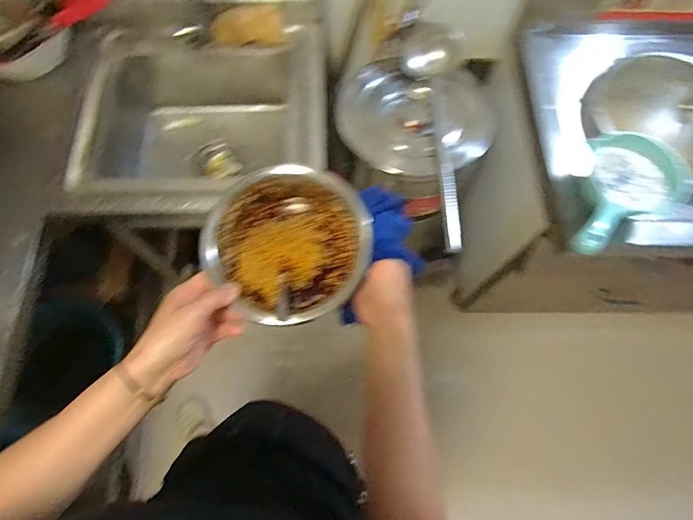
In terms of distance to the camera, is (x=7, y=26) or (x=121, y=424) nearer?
(x=121, y=424)

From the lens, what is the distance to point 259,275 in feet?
1.570

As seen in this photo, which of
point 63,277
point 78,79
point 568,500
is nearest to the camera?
point 78,79

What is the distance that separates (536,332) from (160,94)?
5.320 ft

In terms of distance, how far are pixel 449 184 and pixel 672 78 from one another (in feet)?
1.564

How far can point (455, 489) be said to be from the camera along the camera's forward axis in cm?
188.8

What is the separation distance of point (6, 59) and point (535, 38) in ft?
3.490

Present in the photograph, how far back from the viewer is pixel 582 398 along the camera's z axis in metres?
1.751

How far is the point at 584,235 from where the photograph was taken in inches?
25.93

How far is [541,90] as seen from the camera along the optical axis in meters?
0.848

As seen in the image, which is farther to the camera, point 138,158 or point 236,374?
point 236,374

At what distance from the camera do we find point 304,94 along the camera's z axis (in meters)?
0.802

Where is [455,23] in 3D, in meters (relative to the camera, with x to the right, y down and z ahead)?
(0.231, -0.505, 0.891)

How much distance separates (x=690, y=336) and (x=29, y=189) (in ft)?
7.042

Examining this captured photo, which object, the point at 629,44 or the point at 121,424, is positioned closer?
the point at 121,424

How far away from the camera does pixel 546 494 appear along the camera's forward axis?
65.56 inches

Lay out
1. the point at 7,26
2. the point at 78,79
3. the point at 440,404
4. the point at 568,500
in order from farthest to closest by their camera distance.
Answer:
1. the point at 440,404
2. the point at 568,500
3. the point at 78,79
4. the point at 7,26

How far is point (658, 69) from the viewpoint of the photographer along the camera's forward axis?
82.6 cm

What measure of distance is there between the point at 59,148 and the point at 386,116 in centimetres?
73.9

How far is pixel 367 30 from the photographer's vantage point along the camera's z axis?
3.091 ft

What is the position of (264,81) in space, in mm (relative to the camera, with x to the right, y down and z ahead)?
(-196, -426, 986)

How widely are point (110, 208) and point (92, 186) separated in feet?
0.209

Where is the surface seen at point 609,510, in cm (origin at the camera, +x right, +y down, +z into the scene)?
(91.7, 87.4, 152.6)
